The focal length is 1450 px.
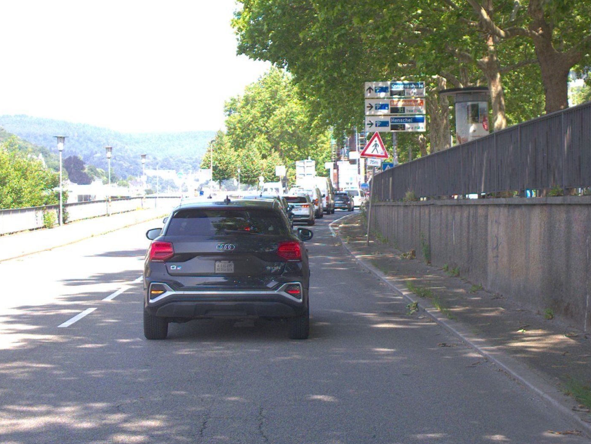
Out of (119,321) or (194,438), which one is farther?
(119,321)

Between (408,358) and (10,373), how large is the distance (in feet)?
12.5

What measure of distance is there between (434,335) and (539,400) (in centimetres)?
541

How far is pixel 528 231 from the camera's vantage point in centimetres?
1956

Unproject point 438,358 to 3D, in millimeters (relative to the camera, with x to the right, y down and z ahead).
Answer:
(1355, 1290, 13838)

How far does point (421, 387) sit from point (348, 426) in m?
2.07

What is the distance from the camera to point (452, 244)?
2827 cm

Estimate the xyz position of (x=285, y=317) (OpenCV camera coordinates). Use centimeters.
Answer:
(-10, 98, 1492)

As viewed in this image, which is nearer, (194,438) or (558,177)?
(194,438)

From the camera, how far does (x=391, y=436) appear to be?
9297mm

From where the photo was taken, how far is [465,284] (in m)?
23.7

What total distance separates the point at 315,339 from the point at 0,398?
4.88 metres

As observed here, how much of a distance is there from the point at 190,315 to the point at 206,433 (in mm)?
5459

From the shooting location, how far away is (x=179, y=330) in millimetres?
15678

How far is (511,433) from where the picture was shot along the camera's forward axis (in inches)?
374

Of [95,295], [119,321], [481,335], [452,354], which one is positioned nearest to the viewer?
[452,354]

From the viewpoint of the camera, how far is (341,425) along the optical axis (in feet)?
31.9

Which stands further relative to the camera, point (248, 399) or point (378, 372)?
point (378, 372)

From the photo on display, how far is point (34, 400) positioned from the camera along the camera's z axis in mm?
10964

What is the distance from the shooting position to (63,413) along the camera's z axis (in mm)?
10293

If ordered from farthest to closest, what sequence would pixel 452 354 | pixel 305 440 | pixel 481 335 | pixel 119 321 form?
pixel 119 321
pixel 481 335
pixel 452 354
pixel 305 440

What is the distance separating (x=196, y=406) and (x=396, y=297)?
1211cm

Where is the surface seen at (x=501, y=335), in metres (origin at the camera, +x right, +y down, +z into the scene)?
(2.18, 1.20, 15.41)
